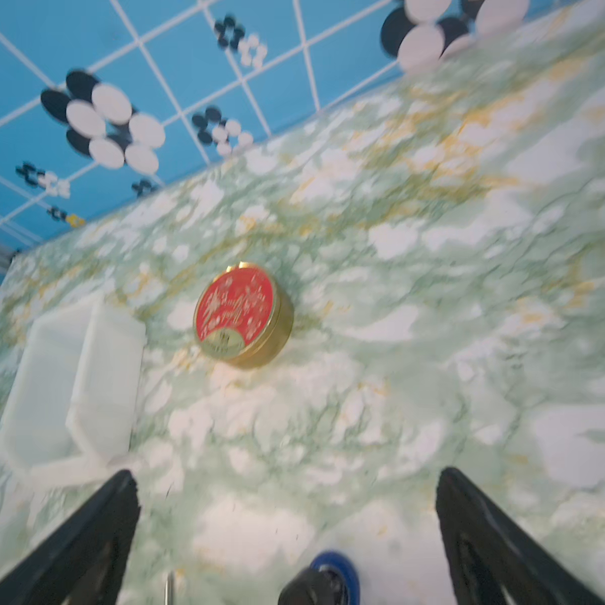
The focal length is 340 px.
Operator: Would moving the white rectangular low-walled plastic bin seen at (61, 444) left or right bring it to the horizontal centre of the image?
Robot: Right.
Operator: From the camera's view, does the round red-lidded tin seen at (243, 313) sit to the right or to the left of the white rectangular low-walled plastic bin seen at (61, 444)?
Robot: Right.
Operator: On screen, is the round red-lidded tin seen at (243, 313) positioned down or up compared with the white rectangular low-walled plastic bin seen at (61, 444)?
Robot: Up.
